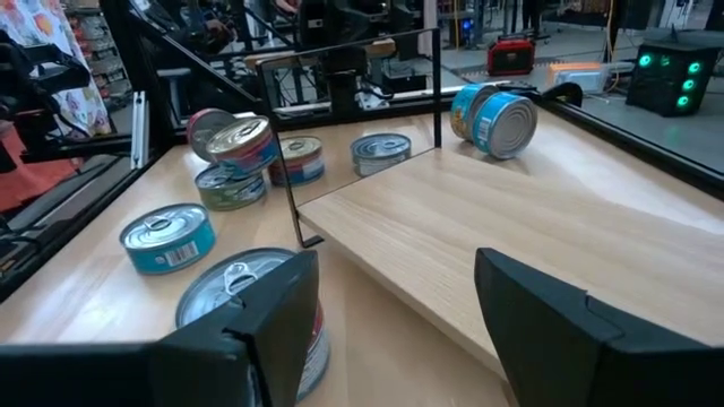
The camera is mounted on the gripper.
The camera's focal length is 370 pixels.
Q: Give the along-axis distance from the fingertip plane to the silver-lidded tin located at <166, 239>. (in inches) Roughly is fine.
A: 10 in.
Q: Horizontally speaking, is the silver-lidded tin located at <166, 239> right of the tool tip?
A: No.
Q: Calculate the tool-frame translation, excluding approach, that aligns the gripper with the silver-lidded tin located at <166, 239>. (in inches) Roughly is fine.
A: Left by 8 in, then down by 5 in.
